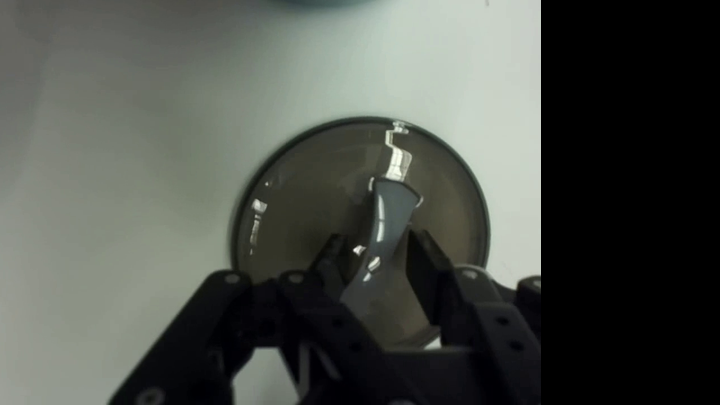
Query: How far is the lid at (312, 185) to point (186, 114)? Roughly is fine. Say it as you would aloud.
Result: two inches
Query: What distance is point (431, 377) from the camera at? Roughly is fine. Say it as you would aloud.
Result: three inches
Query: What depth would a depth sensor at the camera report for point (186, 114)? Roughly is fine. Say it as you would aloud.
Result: six inches
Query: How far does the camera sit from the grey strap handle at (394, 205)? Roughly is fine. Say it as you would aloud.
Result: six inches
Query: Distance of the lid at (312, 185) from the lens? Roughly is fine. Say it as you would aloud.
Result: seven inches
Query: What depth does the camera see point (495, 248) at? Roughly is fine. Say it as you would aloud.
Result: seven inches
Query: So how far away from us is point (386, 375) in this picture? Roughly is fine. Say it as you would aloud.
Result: three inches
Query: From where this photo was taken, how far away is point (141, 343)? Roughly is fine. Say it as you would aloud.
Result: seven inches
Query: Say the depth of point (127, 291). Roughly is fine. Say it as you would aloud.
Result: seven inches
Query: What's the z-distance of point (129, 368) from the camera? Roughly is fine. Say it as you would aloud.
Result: seven inches
